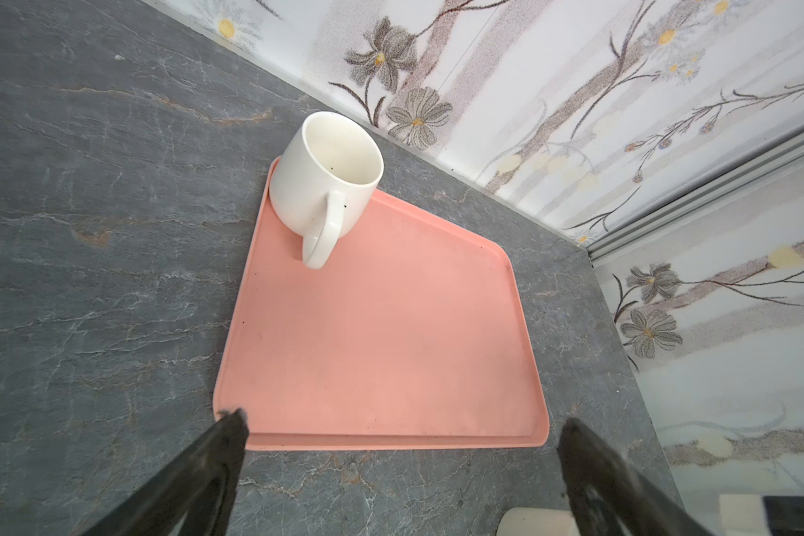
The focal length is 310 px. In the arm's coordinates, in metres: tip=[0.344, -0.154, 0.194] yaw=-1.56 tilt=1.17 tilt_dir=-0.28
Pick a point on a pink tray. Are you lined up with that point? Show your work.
Pink tray: pixel (380, 349)
Going straight down, the gripper lands at: (245, 465)
Gap right in the picture ≈ 0.102 m
Gap up in the picture ≈ 0.094 m
Picture right, in the arm's axes = (cos(yaw), sin(yaw)) = (cos(-1.56), sin(-1.56)) = (0.011, -1.000)
Picture up, in the arm's axes = (-sin(yaw), cos(yaw)) = (1.000, 0.011)
Move = gap right × picture right + gap up × picture up = 0.102 × (0.011, -1.000) + 0.094 × (1.000, 0.011) = (0.095, -0.101) m
New position = tip + move = (0.344, -0.154) + (0.095, -0.101) = (0.439, -0.255) m
Length of the move = √(0.095² + (-0.101)²) = 0.139 m
Lined up (within 0.02 m)? 0.139 ≥ 0.02, so no
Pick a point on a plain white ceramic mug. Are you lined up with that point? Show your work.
Plain white ceramic mug: pixel (342, 186)
Going straight down, the gripper lands at: (245, 465)
Gap right in the picture ≈ 0.008 m
Gap up in the picture ≈ 0.181 m
Picture right, in the arm's axes = (cos(yaw), sin(yaw)) = (cos(-1.56), sin(-1.56)) = (0.011, -1.000)
Picture up, in the arm's axes = (-sin(yaw), cos(yaw)) = (1.000, 0.011)
Move = gap right × picture right + gap up × picture up = 0.008 × (0.011, -1.000) + 0.181 × (1.000, 0.011) = (0.181, -0.006) m
New position = tip + move = (0.344, -0.154) + (0.181, -0.006) = (0.525, -0.160) m
Length of the move = √(0.181² + (-0.006)²) = 0.181 m
Lined up (within 0.02 m)? 0.181 ≥ 0.02, so no
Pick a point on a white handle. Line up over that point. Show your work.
White handle: pixel (320, 241)
Going straight down, the gripper lands at: (245, 465)
Gap right in the picture ≈ 0.007 m
Gap up in the picture ≈ 0.145 m
Picture right, in the arm's axes = (cos(yaw), sin(yaw)) = (cos(-1.56), sin(-1.56)) = (0.011, -1.000)
Picture up, in the arm's axes = (-sin(yaw), cos(yaw)) = (1.000, 0.011)
Move = gap right × picture right + gap up × picture up = 0.007 × (0.011, -1.000) + 0.145 × (1.000, 0.011) = (0.145, -0.005) m
New position = tip + move = (0.344, -0.154) + (0.145, -0.005) = (0.489, -0.159) m
Length of the move = √(0.145² + (-0.005)²) = 0.145 m
Lined up already (within 0.02 m)? 0.145 ≥ 0.02, so no
